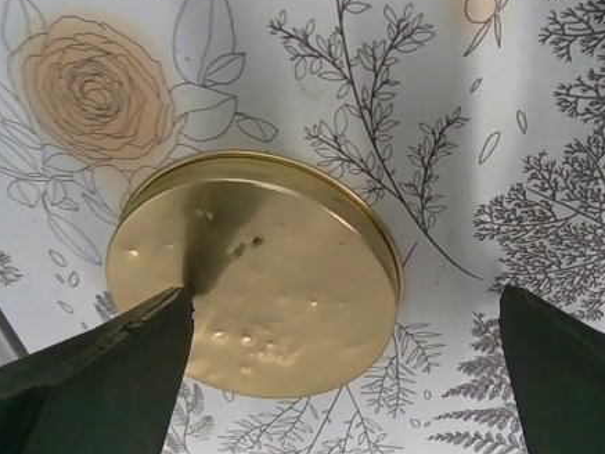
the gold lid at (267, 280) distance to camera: 150 millimeters
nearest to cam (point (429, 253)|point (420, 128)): point (420, 128)
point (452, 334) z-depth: 165 millimeters
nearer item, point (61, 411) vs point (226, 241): point (61, 411)
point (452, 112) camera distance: 124 millimeters
